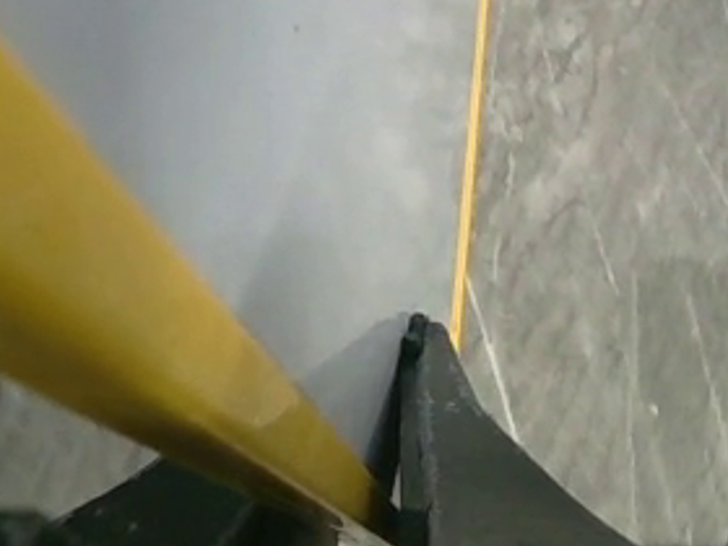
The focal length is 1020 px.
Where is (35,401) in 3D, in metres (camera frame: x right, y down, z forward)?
(-0.072, 0.028, 0.232)

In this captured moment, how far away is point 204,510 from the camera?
81mm

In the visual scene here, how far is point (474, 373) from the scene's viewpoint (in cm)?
32.9

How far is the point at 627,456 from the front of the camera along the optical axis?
14.97 inches

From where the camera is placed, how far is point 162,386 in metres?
0.06

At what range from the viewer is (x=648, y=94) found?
1.363 ft

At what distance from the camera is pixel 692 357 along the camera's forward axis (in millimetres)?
419

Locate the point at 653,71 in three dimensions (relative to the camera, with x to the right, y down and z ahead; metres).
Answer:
(0.123, -0.085, 0.421)

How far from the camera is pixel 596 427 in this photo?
0.37 m

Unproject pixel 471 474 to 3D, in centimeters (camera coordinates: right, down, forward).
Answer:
(0.9, 1.7, 8.8)

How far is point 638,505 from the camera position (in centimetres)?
38.2

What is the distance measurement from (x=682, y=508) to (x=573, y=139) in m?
0.15

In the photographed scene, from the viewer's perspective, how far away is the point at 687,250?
1.390ft

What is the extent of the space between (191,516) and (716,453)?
384mm
